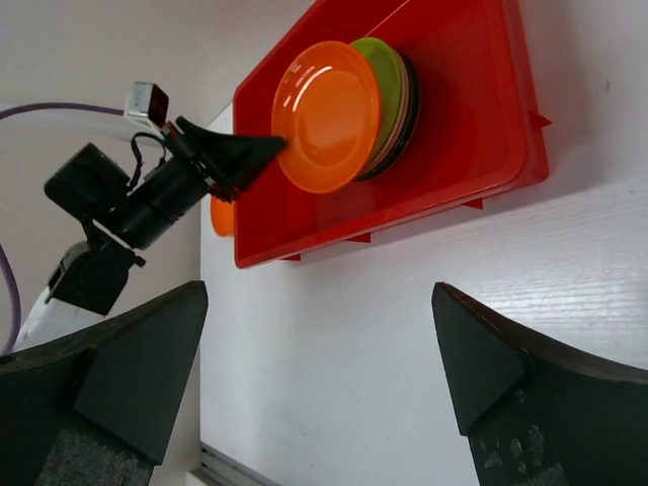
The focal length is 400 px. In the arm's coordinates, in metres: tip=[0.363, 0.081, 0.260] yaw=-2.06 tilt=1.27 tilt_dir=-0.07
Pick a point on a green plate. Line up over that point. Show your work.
Green plate: at (381, 56)
Going straight down, the gripper lands at: (582, 303)
Offset right in the image: about -0.133 m
Offset up in the image: about 0.250 m
Image right, in the arm's axes = (cos(yaw), sin(yaw)) = (cos(-2.06), sin(-2.06)) = (-0.470, -0.883)
Image up, in the arm's axes = (-sin(yaw), cos(yaw)) = (0.883, -0.470)
Move = offset right * image right + offset up * image up = -0.133 * (-0.470, -0.883) + 0.250 * (0.883, -0.470) = (0.283, 0.000) m
New position = tip + move = (0.363, 0.081) + (0.283, 0.000) = (0.646, 0.081) m
Distance to move = sqrt(0.283^2 + 0.000^2) = 0.283 m
Lined up before the move (within 0.02 m)? 0.283 >= 0.02, so no
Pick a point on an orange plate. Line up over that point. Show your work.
Orange plate: at (327, 98)
Going straight down, the gripper lands at: (582, 303)
Offset right in the image: about -0.187 m
Offset up in the image: about 0.218 m
Image right, in the arm's axes = (cos(yaw), sin(yaw)) = (cos(-2.06), sin(-2.06)) = (-0.470, -0.883)
Image up, in the arm's axes = (-sin(yaw), cos(yaw)) = (0.883, -0.470)
Move = offset right * image right + offset up * image up = -0.187 * (-0.470, -0.883) + 0.218 * (0.883, -0.470) = (0.280, 0.063) m
New position = tip + move = (0.363, 0.081) + (0.280, 0.063) = (0.643, 0.144) m
Distance to move = sqrt(0.280^2 + 0.063^2) = 0.287 m
Lined up before the move (within 0.02 m)? 0.287 >= 0.02, so no
